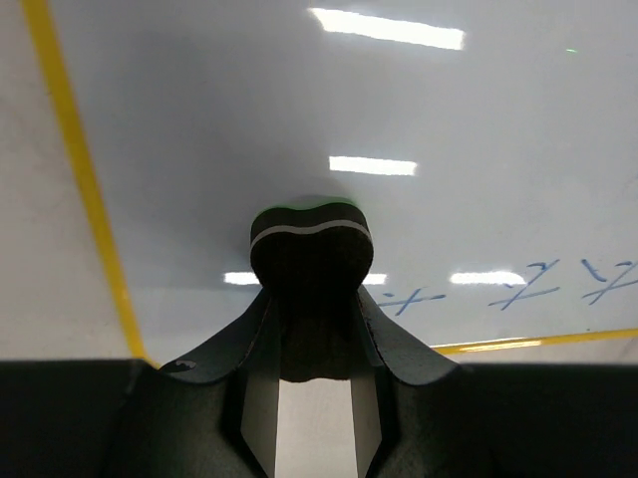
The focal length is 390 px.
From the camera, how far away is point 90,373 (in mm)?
35

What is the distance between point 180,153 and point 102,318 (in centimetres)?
7.9

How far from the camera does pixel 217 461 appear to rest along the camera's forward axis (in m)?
0.061

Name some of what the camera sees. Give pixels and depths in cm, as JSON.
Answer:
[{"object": "black eraser block", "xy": [310, 243], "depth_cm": 12.9}]

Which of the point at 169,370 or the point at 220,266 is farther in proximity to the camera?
the point at 220,266

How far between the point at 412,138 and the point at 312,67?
0.040 metres

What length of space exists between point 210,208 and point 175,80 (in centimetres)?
4.2

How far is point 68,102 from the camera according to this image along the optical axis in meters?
0.109

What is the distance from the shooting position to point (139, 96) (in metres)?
0.111

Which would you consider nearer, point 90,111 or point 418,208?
point 90,111

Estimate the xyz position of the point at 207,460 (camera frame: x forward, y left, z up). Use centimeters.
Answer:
(5.7, 1.4, -3.0)

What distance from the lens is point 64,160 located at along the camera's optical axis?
119 mm

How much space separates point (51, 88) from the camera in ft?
0.350

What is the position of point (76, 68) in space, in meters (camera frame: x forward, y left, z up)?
(0.105, 0.061, 0.049)

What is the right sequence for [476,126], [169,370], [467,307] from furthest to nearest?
[467,307], [476,126], [169,370]

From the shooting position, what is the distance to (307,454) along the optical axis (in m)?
0.239

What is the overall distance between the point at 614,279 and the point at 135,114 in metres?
0.212

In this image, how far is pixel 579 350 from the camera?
0.211 metres
